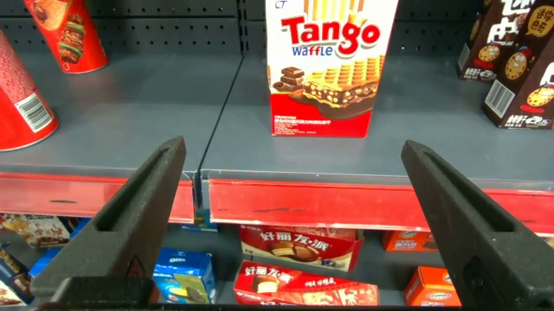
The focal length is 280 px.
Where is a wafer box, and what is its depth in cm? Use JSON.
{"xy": [329, 64], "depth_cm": 24.9}
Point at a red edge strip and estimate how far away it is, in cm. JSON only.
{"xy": [347, 194], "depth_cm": 24.9}
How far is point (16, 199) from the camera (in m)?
0.277
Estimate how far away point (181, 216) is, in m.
0.266
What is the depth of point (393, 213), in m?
0.250
